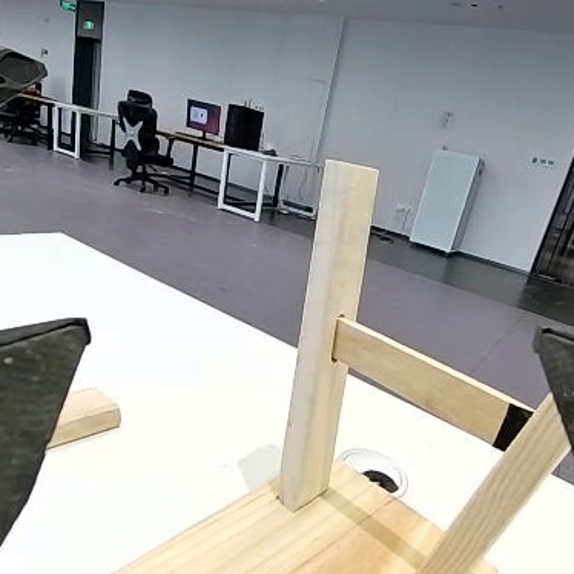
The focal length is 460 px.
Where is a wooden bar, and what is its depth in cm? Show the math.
Location: (465, 402)
Opposite edges: (415, 404), (436, 361)
Span in pixels = √((436 - 415)² + (404 - 361)²) = 48 px
Actual span ≈ 2.7 cm
Depth = focal length × actual span / span in pixels = 460 × 2.7 / 48 = 25.9 cm
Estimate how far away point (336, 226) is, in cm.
25.8
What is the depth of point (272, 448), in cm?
37.9
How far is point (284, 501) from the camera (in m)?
0.297
